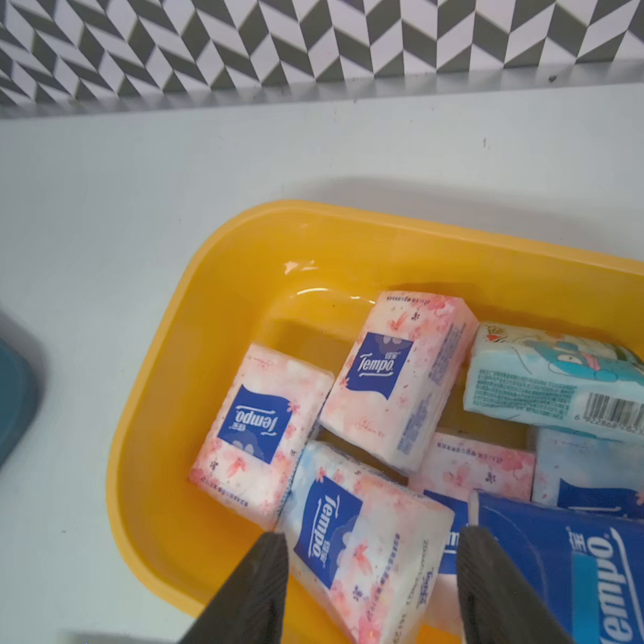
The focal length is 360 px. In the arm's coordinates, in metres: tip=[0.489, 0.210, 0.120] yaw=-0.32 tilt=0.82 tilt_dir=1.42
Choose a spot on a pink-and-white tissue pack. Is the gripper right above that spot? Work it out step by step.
Pink-and-white tissue pack: at (359, 553)
Going straight down, the gripper lands at: (372, 518)
Gap right in the picture ≈ -0.004 m
Gap up in the picture ≈ -0.012 m
Picture right, in the arm's axes = (cos(yaw), sin(yaw)) = (cos(-0.32), sin(-0.32)) = (0.949, -0.315)
Picture up, in the arm's axes = (-sin(yaw), cos(yaw)) = (0.315, 0.949)
Move = gap right · picture right + gap up · picture up = -0.004 · (0.949, -0.315) + (-0.012) · (0.315, 0.949) = (-0.008, -0.010) m
Goal = tip + move = (0.489, 0.210) + (-0.008, -0.010) = (0.481, 0.200) m
Length of the move = √((-0.008)² + (-0.010)²) = 0.013 m
Lined up (within 0.02 m)? 0.013 < 0.02, so yes
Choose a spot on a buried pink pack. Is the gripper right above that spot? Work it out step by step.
Buried pink pack: at (470, 469)
Going straight down, the gripper lands at: (372, 518)
Gap right in the picture ≈ 0.041 m
Gap up in the picture ≈ 0.017 m
Picture right, in the arm's axes = (cos(yaw), sin(yaw)) = (cos(-0.32), sin(-0.32)) = (0.949, -0.315)
Picture up, in the arm's axes = (-sin(yaw), cos(yaw)) = (0.315, 0.949)
Move = gap right · picture right + gap up · picture up = 0.041 · (0.949, -0.315) + 0.017 · (0.315, 0.949) = (0.044, 0.003) m
Goal = tip + move = (0.489, 0.210) + (0.044, 0.003) = (0.533, 0.213) m
Length of the move = √(0.044² + 0.003²) = 0.044 m
Lined up (within 0.02 m)? 0.044 ≥ 0.02, so no
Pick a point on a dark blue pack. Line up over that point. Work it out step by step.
Dark blue pack: at (599, 574)
Going straight down, the gripper lands at: (372, 518)
Gap right in the picture ≈ 0.072 m
Gap up in the picture ≈ -0.012 m
Picture right, in the arm's axes = (cos(yaw), sin(yaw)) = (cos(-0.32), sin(-0.32)) = (0.949, -0.315)
Picture up, in the arm's axes = (-sin(yaw), cos(yaw)) = (0.315, 0.949)
Move = gap right · picture right + gap up · picture up = 0.072 · (0.949, -0.315) + (-0.012) · (0.315, 0.949) = (0.065, -0.034) m
Goal = tip + move = (0.489, 0.210) + (0.065, -0.034) = (0.554, 0.176) m
Length of the move = √(0.065² + (-0.034)²) = 0.073 m
Lined up before moving (within 0.02 m)? 0.073 ≥ 0.02, so no
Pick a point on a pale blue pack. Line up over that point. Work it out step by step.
Pale blue pack: at (599, 480)
Going straight down, the gripper lands at: (372, 518)
Gap right in the picture ≈ 0.088 m
Gap up in the picture ≈ 0.013 m
Picture right, in the arm's axes = (cos(yaw), sin(yaw)) = (cos(-0.32), sin(-0.32)) = (0.949, -0.315)
Picture up, in the arm's axes = (-sin(yaw), cos(yaw)) = (0.315, 0.949)
Move = gap right · picture right + gap up · picture up = 0.088 · (0.949, -0.315) + 0.013 · (0.315, 0.949) = (0.088, -0.015) m
Goal = tip + move = (0.489, 0.210) + (0.088, -0.015) = (0.577, 0.195) m
Length of the move = √(0.088² + (-0.015)²) = 0.089 m
Lined up before moving (within 0.02 m)? 0.089 ≥ 0.02, so no
